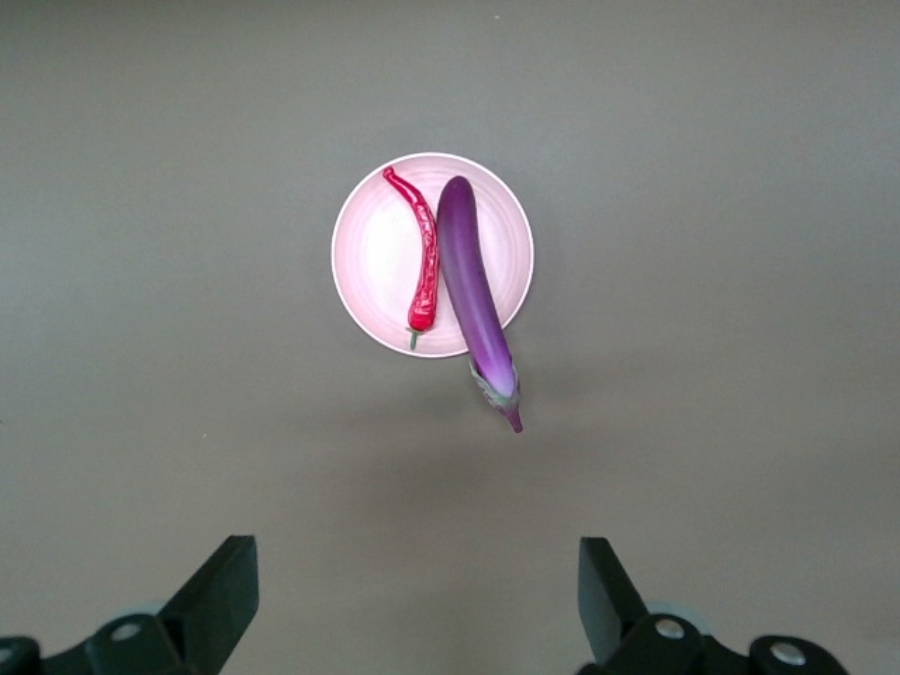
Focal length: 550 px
Operator: How do I reposition the tool tip sideways and up or down so it's aimed at the pink plate located at <376, 242>?
Options: 0.068 m to the right / 0.129 m down | 0.068 m to the left / 0.129 m up | 0.068 m to the right / 0.129 m up | 0.068 m to the left / 0.129 m down
Robot: 0.068 m to the left / 0.129 m up
Operator: How far should the end effector advance along its axis to be level with the pink plate located at <376, 242>?
Options: 0.392 m | 0.250 m
Robot: 0.392 m
Operator: How far is the fingertip position from the red chili pepper located at <423, 308>?
Options: 0.234 m | 0.645 m | 0.389 m | 0.141 m
Robot: 0.389 m
Operator: Along the approach axis only, how far from the fingertips to the purple eggplant located at <457, 211>?
Options: 0.353 m | 0.169 m
Robot: 0.353 m
Operator: Sideways move to line up with the purple eggplant located at <457, 211>, please.
Robot: 0.013 m to the right.
